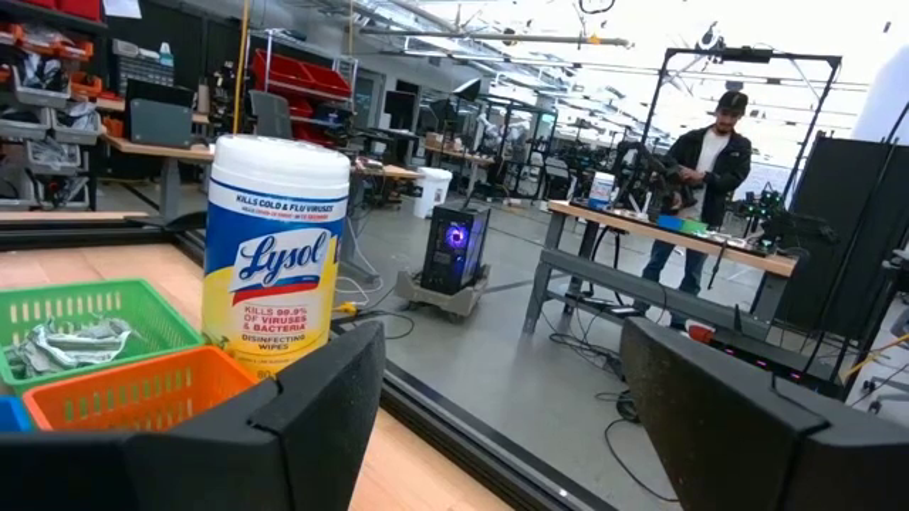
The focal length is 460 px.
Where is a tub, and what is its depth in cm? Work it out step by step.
Location: (277, 249)
Edges: (207, 248), (335, 264)
Span in pixels = √((335 - 207)² + (264 - 248)²) = 129 px
Actual span ≈ 9.6 cm
Distance from the camera = focal length · actual span / span in pixels = 460 · 9.6 / 129 = 34.2 cm
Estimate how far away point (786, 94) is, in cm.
363.2
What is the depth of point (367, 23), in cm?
498.1
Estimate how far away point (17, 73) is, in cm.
200.6
